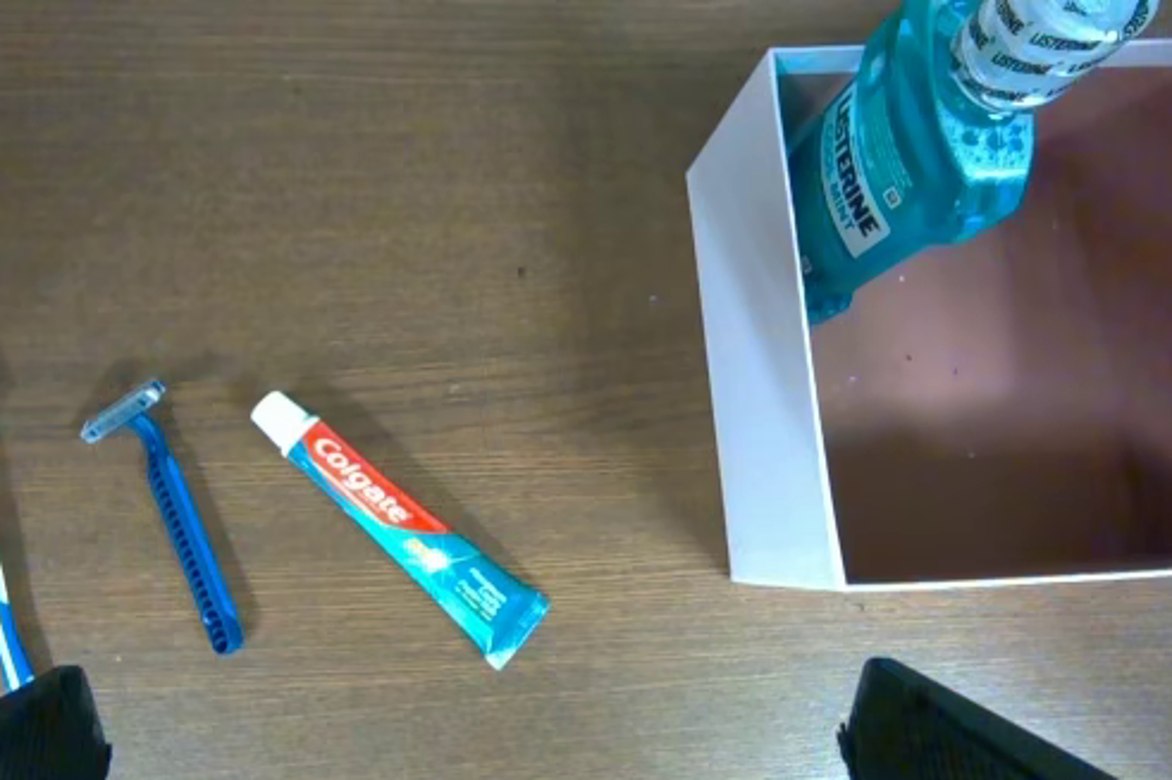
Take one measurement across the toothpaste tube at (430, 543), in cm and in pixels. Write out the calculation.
True size ≈ 14.2 cm
Opposite edges: (278, 391), (524, 637)
Apparent size = sqrt((524 - 278)^2 + (637 - 391)^2) = 348 px
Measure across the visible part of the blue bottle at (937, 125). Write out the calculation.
True size ≈ 6.5 cm
Opposite edges: (862, 69), (1023, 191)
Apparent size = sqrt((1023 - 862)^2 + (191 - 69)^2) = 202 px
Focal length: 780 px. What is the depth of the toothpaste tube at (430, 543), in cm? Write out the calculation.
Depth = focal length * true size / apparent size = 780 * 14.2 / 348 = 31.8 cm
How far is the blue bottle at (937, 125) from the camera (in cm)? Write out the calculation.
Depth = focal length * true size / apparent size = 780 * 6.5 / 202 = 25.1 cm
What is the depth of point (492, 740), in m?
0.317
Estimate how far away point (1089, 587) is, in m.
0.340
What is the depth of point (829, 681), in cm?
32.8
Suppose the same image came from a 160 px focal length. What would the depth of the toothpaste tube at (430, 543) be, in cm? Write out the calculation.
Depth = focal length * true size / apparent size = 160 * 14.2 / 348 = 6.5 cm
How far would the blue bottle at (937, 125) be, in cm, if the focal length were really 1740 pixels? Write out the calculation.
Depth = focal length * true size / apparent size = 1740 * 6.5 / 202 = 56.0 cm
